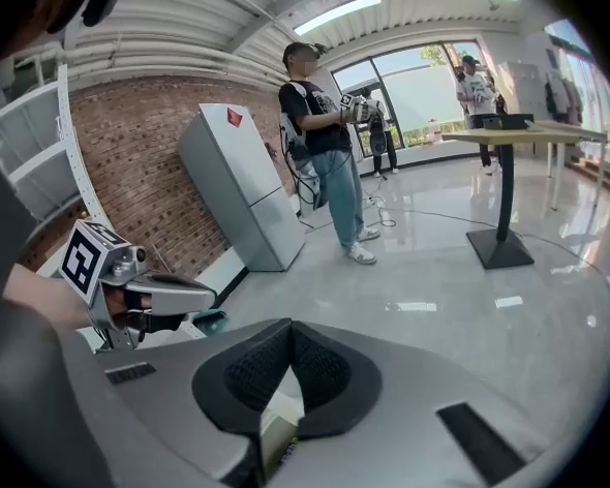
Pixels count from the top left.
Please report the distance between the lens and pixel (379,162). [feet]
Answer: around 9.0 ft
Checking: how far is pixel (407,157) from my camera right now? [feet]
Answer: around 8.7 ft
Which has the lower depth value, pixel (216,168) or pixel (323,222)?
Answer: pixel (216,168)
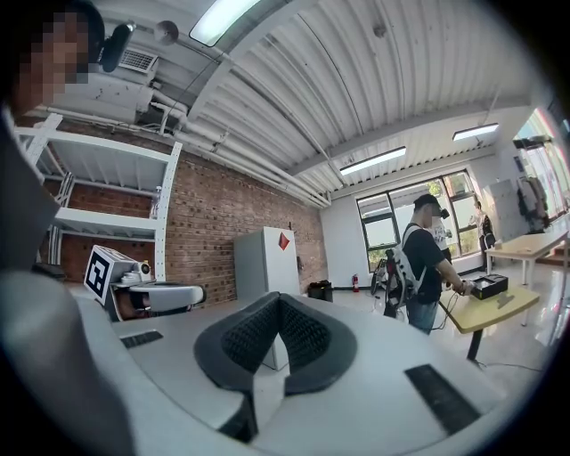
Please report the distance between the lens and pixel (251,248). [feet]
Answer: around 4.2 ft
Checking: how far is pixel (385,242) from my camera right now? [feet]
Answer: around 10.0 ft
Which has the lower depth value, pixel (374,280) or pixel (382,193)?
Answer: pixel (374,280)
